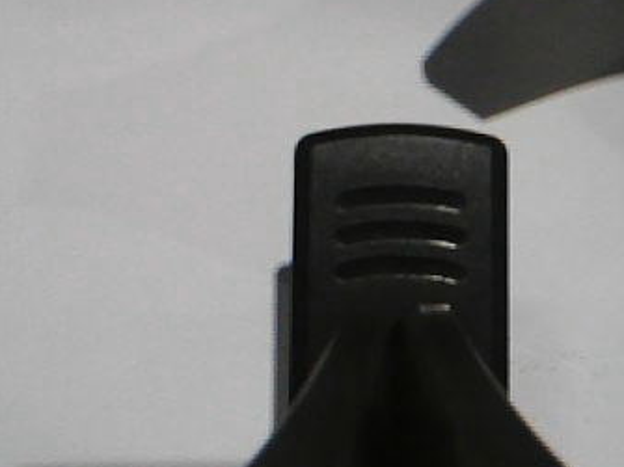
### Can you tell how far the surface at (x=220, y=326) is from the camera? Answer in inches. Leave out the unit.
8.6

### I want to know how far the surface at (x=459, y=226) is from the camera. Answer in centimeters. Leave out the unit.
13.8

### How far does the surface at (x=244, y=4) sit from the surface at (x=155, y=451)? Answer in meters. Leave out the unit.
0.114

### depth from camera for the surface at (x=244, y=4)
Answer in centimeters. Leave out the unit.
24.4

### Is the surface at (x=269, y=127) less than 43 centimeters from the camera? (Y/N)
Y

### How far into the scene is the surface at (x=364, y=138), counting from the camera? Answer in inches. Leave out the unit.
5.4

